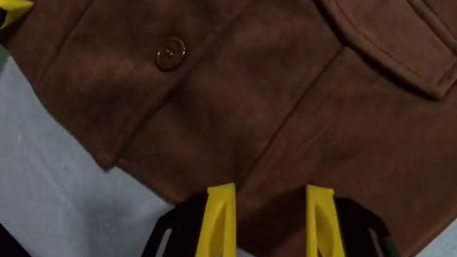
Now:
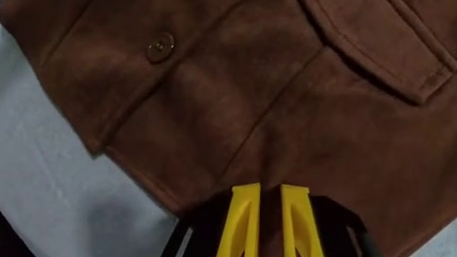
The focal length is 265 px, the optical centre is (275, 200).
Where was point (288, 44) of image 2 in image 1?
[307, 44]
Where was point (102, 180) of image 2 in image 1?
[117, 192]
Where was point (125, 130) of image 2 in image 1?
[140, 142]
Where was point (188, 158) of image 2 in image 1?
[210, 167]
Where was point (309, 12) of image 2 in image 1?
[326, 11]
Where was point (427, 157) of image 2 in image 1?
[445, 150]
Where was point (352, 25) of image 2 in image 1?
[369, 22]
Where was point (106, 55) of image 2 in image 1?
[111, 65]
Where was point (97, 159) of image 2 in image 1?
[109, 172]
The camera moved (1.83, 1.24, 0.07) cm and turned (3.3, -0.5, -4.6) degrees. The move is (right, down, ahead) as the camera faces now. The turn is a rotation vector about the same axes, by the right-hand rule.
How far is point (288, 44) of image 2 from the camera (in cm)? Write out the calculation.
In image 1: (307, 44)
Lens distortion: too large to triangulate
Depth by eye ~ 14.0 cm
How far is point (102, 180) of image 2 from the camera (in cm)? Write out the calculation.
In image 1: (117, 192)
Lens distortion: too large to triangulate
Depth by eye ~ 18.6 cm
